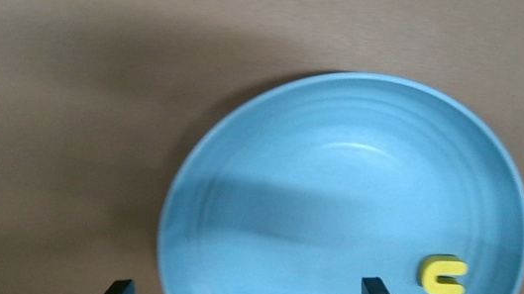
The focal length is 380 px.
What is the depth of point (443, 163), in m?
0.209
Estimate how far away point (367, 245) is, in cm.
22.3
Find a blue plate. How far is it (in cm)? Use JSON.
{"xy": [342, 177], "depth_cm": 21.3}
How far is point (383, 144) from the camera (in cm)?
20.8
